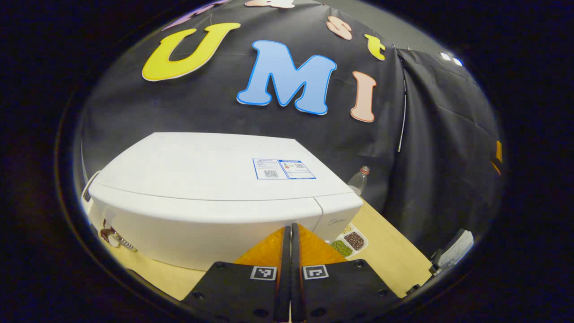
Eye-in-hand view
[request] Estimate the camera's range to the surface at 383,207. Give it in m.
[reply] 0.821
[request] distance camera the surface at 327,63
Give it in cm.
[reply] 42.1
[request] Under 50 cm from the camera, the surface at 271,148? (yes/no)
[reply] Yes
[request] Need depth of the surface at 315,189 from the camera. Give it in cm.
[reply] 18.3
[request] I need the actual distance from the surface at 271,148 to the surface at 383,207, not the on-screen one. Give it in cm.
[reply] 97.7
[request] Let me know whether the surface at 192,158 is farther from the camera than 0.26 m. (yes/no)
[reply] No
